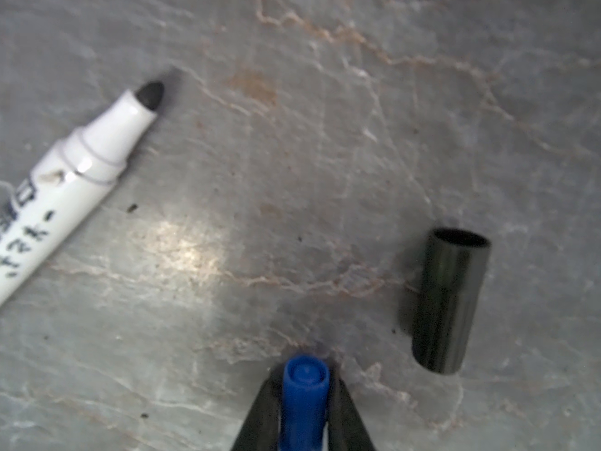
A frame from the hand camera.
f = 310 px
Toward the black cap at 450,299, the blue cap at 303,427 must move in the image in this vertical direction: up.
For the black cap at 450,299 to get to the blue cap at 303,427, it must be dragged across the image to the left.
